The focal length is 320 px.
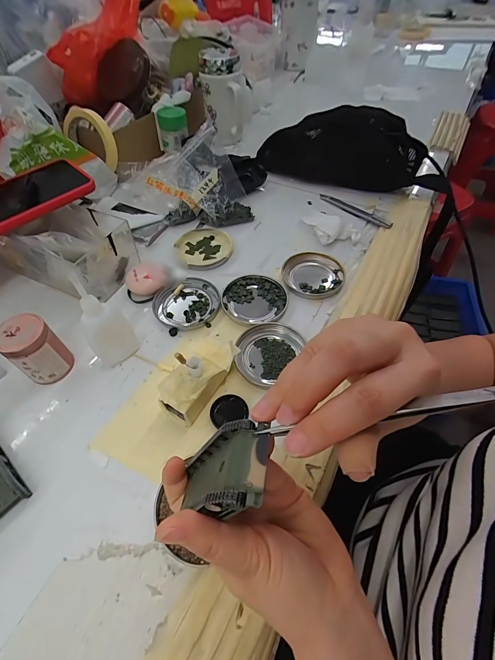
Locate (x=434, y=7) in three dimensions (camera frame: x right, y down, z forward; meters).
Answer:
(0.811, -1.399, 1.388)

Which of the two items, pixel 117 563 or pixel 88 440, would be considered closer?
pixel 117 563

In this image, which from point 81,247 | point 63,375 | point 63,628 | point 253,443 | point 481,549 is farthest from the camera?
point 81,247

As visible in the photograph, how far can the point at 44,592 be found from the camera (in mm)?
232

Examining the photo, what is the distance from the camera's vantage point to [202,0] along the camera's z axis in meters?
0.971

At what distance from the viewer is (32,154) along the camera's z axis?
1.442ft

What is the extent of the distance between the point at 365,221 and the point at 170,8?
675 millimetres

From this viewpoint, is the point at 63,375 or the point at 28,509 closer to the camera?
the point at 28,509

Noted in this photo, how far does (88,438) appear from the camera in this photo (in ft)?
0.981

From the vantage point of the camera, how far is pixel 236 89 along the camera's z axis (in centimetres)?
57.4

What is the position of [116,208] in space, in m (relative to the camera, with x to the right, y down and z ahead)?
(-0.207, -0.192, 0.507)

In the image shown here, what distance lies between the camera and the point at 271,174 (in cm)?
57.4

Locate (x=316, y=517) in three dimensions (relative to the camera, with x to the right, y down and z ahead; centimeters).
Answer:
(4.4, 12.0, 20.5)

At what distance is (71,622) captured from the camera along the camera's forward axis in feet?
0.731

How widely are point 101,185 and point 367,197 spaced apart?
0.437 metres

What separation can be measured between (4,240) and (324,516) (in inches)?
16.90

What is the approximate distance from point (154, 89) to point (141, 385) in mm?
541

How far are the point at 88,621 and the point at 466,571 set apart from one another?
25.0 centimetres

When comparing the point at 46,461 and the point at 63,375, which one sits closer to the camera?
the point at 46,461

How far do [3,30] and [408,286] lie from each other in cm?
79.5

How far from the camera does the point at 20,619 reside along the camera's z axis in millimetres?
223

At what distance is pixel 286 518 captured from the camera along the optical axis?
204 millimetres

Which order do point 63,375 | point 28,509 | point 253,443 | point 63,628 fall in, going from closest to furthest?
point 253,443 → point 63,628 → point 28,509 → point 63,375
